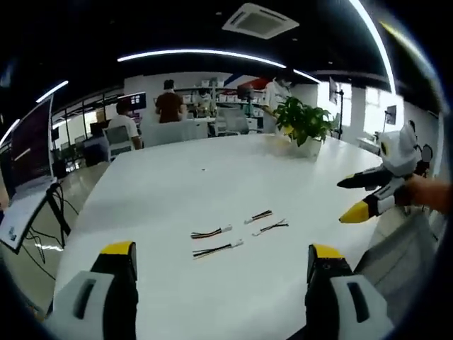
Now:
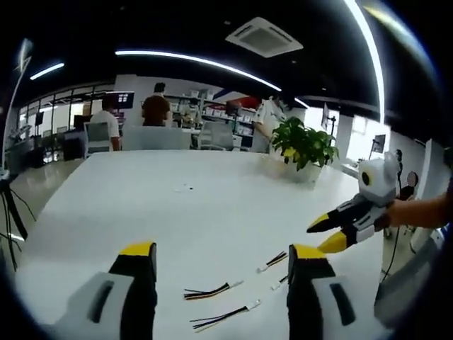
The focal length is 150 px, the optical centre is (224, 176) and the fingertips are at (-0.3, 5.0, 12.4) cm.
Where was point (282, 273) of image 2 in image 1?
[264, 225]
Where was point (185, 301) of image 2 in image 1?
[191, 239]
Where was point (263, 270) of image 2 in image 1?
[249, 222]
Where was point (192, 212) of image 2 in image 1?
[205, 186]
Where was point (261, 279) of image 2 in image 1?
[246, 227]
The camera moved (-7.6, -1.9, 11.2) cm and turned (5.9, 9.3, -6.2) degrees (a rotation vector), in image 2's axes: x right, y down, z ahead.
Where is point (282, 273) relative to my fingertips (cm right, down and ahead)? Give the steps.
Same point in image 1: (264, 225)
Lens distortion: too large to triangulate
Depth by eye ≈ 20.8 cm
Right of the camera ≈ 10.3 cm
Down from the camera ≈ 17.1 cm
Offset = (right, down, depth) − fingertips = (10.3, 17.1, 20.8) − (-0.3, 5.0, 12.4) = (10.6, 12.1, 8.4) cm
If I closed now, would that point be between the fingertips? no
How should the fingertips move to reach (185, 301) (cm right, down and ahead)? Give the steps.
Same point in image 1: (191, 239)
Lens distortion: too large to triangulate
Depth by eye ≈ 14.4 cm
Right of the camera ≈ -5.4 cm
Down from the camera ≈ 17.0 cm
Offset = (right, down, depth) − fingertips = (-5.4, 17.0, 14.4) − (-0.3, 5.0, 12.4) = (-5.1, 12.0, 2.0) cm
If I closed now, would that point be between the fingertips? no
